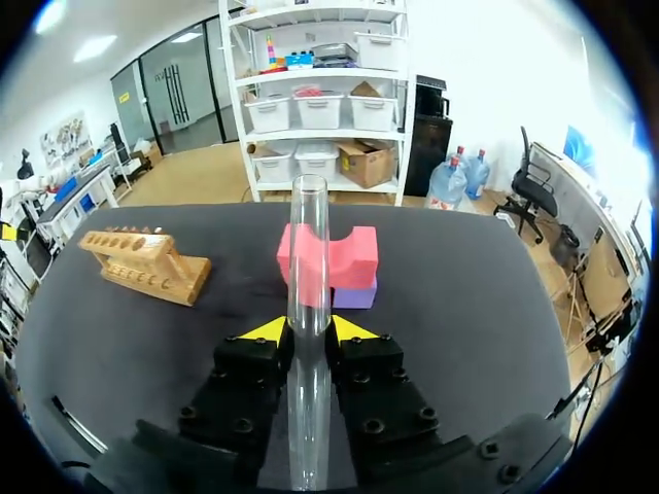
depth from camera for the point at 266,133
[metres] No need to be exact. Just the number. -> 1.32
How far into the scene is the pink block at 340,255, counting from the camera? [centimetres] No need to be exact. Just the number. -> 18
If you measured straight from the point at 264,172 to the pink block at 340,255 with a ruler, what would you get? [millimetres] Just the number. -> 1533
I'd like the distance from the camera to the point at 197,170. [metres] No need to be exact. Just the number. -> 2.47
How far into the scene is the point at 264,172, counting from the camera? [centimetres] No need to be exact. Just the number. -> 156
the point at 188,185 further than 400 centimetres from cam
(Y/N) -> N
